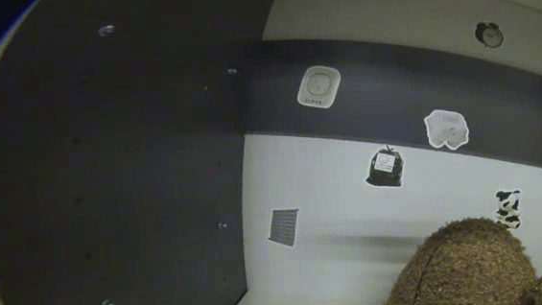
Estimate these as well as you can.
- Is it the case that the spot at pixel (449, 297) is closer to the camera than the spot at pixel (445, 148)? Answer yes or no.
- yes
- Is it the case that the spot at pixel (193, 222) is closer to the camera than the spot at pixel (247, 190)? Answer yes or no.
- yes
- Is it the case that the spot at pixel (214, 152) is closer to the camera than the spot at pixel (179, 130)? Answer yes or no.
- no
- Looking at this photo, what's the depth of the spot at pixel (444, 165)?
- ~26.9 cm
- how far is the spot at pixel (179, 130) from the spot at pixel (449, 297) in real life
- ~20.7 cm
